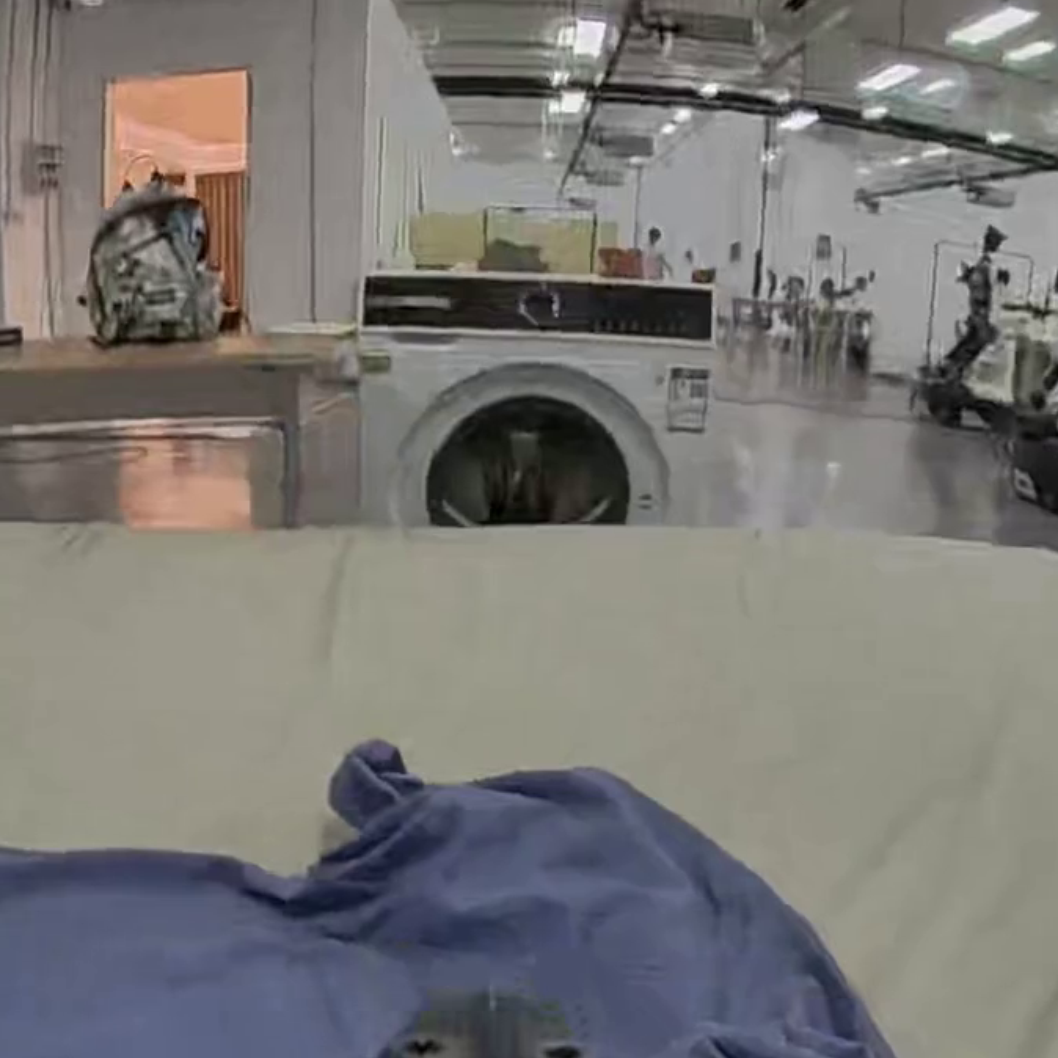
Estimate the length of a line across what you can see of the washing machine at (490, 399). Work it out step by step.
Physical size ≈ 57.7 cm
Edges: (361, 399), (708, 399)
Size in pixels = 708 - 361 = 347 px
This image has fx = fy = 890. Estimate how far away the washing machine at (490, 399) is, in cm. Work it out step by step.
Distance = focal length · physical size / size in pixels = 890 · 57.7 / 347 = 148.0 cm
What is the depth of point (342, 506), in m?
1.543
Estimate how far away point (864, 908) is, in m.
0.392
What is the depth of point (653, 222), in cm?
720.2
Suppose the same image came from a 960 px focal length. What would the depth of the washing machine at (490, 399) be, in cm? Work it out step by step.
Distance = focal length · physical size / size in pixels = 960 · 57.7 / 347 = 159.6 cm
